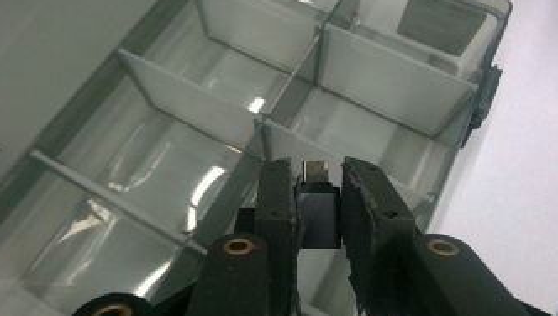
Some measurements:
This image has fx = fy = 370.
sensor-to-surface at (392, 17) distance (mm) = 185
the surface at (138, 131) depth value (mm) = 174
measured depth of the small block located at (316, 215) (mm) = 88
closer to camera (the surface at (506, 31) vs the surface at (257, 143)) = surface at (257, 143)
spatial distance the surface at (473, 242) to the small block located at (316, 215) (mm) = 103
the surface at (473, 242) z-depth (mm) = 155
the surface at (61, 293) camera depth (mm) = 147
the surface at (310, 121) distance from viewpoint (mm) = 175
